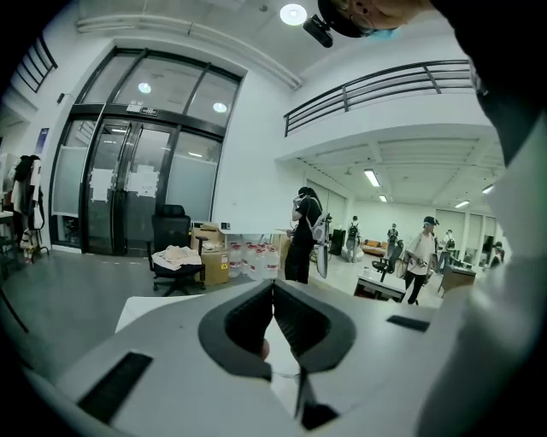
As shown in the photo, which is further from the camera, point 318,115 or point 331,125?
point 318,115

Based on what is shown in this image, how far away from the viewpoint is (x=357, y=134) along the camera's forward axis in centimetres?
144.5

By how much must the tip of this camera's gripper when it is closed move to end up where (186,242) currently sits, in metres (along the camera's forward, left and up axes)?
(1.431, 1.187, -0.291)

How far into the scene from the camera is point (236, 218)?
8.141ft

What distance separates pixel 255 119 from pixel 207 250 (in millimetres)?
2771

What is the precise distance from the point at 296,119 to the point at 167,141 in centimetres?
273.9

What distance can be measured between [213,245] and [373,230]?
19.748 feet

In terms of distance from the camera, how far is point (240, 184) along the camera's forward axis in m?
2.445

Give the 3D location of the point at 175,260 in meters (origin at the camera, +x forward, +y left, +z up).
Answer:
(1.109, 1.013, -0.448)

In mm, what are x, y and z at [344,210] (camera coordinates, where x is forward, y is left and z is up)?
(5317, -3170, 320)

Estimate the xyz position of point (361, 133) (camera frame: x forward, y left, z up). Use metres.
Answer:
(1.402, -1.215, 1.173)

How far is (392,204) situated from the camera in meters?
4.180

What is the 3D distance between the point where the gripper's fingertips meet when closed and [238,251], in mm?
2066

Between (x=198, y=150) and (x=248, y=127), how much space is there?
1.116 metres

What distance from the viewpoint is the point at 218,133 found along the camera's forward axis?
2215 millimetres

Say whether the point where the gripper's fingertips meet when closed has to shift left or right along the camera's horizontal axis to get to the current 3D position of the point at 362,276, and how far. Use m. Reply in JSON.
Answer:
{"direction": "right", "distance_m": 1.060}

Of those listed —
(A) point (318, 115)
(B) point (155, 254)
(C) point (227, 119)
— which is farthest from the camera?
(C) point (227, 119)

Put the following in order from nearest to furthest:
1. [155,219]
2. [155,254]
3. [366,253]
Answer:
[155,254] < [155,219] < [366,253]

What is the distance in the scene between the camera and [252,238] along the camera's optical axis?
2.354 meters

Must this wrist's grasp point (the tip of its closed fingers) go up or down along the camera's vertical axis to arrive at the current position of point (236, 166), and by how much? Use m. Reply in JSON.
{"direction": "up", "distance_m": 1.055}

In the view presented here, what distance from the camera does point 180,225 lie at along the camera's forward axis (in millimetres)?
1506

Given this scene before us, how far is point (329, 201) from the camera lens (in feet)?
15.475

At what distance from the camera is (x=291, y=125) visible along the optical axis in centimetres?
268.1

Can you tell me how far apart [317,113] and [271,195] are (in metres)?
2.016

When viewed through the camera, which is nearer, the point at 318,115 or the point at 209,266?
the point at 209,266

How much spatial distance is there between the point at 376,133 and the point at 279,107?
248.9 centimetres

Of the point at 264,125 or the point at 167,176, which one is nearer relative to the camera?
the point at 167,176
